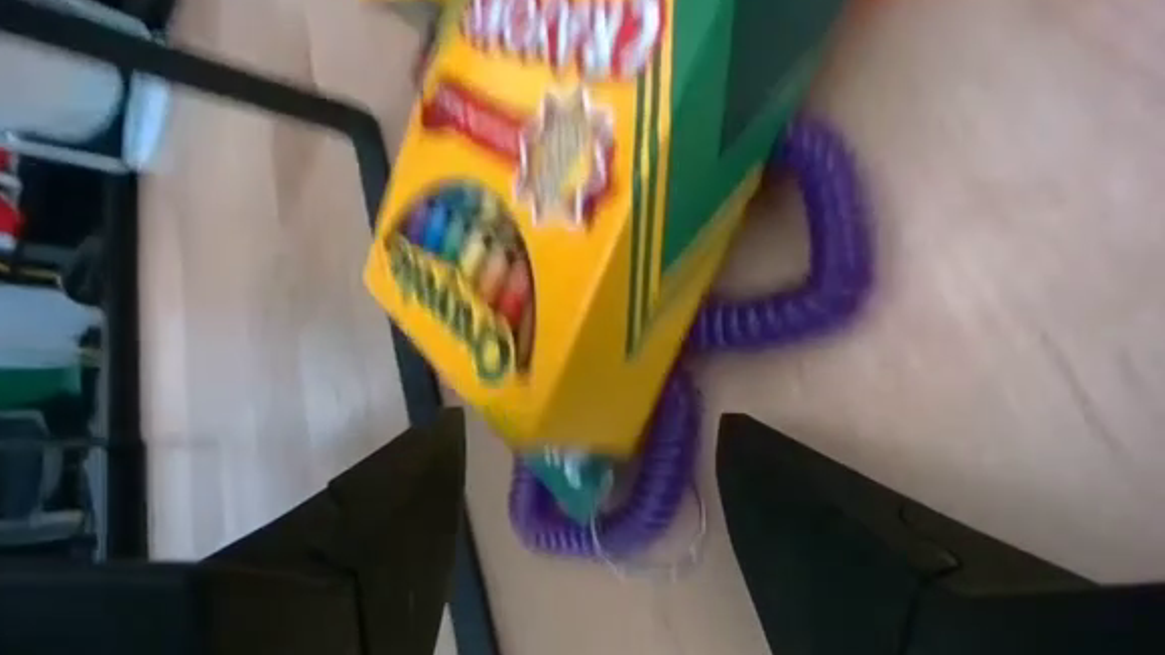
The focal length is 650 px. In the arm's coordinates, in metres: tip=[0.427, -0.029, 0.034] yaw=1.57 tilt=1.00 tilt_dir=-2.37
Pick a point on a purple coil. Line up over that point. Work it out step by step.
Purple coil: pixel (764, 323)
Spot straight below the gripper: (670, 446)
Error right in the image ≈ 0.023 m
Error up in the image ≈ 0.019 m
Image right, in the arm's axes = (cos(yaw), sin(yaw)) = (cos(1.57), sin(1.57)) = (0.001, 1.000)
Image up, in the arm's axes = (-sin(yaw), cos(yaw)) = (-1.000, 0.001)
Move = error right * image right + error up * image up = 0.023 * (0.001, 1.000) + 0.019 * (-1.000, 0.001) = (-0.019, 0.023) m
Goal = tip + move = (0.427, -0.029) + (-0.019, 0.023) = (0.408, -0.006) m
Length of the move = sqrt((-0.019)^2 + 0.023^2) = 0.030 m
Lined up before moving (within 0.02 m)? 0.030 >= 0.02, so no
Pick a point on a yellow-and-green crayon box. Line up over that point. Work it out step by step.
Yellow-and-green crayon box: pixel (625, 63)
Spot straight below the gripper: (670, 446)
Error right in the image ≈ 0.023 m (measured in the arm's xy plane; from this camera angle, the point appears left of the landing spot)
Error up in the image ≈ 0.055 m
Image right, in the arm's axes = (cos(yaw), sin(yaw)) = (cos(1.57), sin(1.57)) = (0.001, 1.000)
Image up, in the arm's axes = (-sin(yaw), cos(yaw)) = (-1.000, 0.001)
Move = error right * image right + error up * image up = 0.023 * (0.001, 1.000) + 0.055 * (-1.000, 0.001) = (-0.055, 0.023) m
Goal = tip + move = (0.427, -0.029) + (-0.055, 0.023) = (0.372, -0.006) m
Length of the move = sqrt((-0.055)^2 + 0.023^2) = 0.060 m
Lined up before moving (within 0.02 m)? 0.060 >= 0.02, so no
